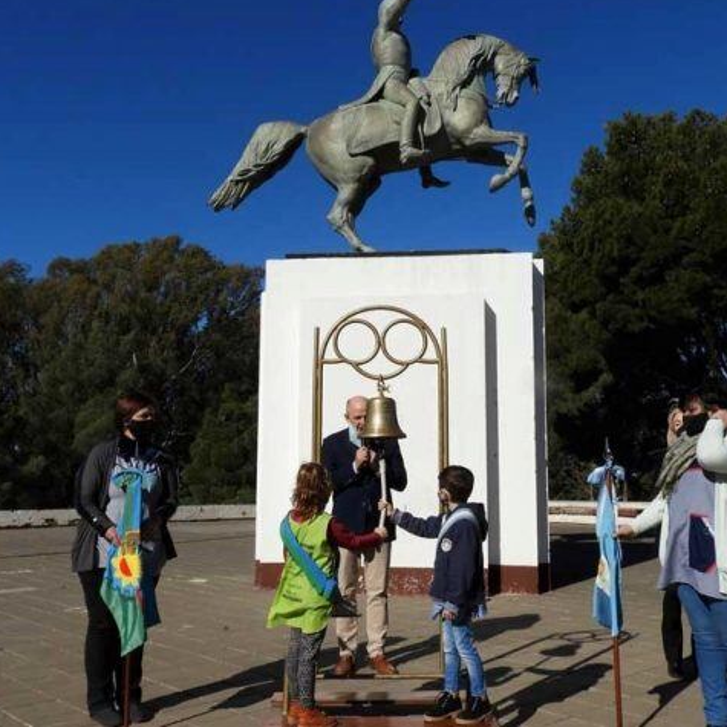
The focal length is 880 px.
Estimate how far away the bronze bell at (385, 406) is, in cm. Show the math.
Edges: (381, 381), (381, 440)
Actual size ≈ 31.9 cm
Size in pixels = 440 - 381 = 59 px
Distance from the camera = focal length * actual size / size in pixels = 880 * 31.9 / 59 = 475.8 cm
